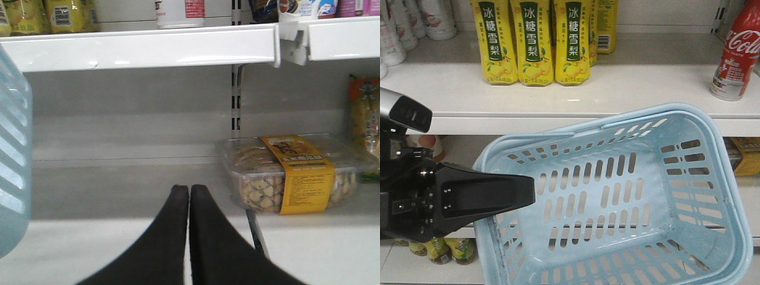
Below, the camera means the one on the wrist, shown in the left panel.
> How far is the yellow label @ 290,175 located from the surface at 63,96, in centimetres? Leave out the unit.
50.0
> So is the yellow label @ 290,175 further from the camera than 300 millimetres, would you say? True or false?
true
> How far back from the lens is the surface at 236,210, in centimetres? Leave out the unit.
50.0
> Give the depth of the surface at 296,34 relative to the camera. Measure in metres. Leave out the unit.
0.240
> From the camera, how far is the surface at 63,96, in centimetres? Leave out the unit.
65.0
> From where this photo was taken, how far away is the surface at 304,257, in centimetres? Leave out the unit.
38.9
